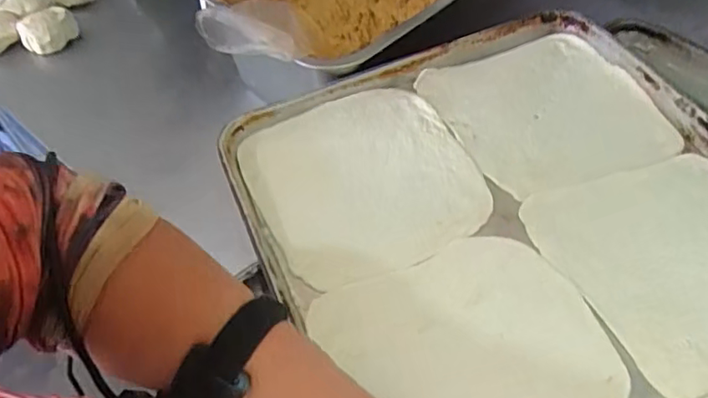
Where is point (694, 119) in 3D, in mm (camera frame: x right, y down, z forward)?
(307, -72, 514)

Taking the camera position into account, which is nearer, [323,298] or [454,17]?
[323,298]

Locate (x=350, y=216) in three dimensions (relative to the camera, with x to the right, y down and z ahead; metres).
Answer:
(-0.002, 0.015, 0.498)

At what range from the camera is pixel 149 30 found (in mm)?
916

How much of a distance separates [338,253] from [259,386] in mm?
187

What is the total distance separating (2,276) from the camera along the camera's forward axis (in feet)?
0.899

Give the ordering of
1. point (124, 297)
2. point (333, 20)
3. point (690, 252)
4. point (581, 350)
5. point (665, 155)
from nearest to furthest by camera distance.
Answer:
point (124, 297) → point (581, 350) → point (690, 252) → point (665, 155) → point (333, 20)

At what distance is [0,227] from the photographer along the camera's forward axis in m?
0.274

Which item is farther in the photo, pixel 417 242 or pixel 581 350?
pixel 417 242

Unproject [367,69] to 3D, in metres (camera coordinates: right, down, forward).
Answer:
(0.014, -0.129, 0.575)

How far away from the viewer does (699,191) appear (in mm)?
482

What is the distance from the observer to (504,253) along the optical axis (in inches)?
18.13

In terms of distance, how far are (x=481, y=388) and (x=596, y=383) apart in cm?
7.7

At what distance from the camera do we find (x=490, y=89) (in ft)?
1.906

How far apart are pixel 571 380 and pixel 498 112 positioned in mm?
264

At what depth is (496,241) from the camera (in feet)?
1.536

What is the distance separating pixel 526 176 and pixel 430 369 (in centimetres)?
19.7

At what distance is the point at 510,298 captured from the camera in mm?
432

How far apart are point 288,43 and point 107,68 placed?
0.456 m

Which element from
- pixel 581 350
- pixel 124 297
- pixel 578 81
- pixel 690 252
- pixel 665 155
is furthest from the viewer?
pixel 578 81

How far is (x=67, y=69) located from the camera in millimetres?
888

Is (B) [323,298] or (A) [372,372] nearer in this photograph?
(A) [372,372]

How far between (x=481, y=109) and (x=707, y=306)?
252 mm
